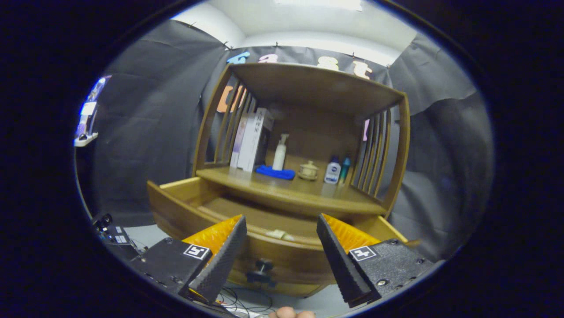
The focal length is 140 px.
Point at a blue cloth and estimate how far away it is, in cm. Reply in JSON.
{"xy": [287, 175], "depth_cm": 51.9}
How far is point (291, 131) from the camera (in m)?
0.658
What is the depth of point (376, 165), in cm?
42.0
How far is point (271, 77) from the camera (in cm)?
40.5
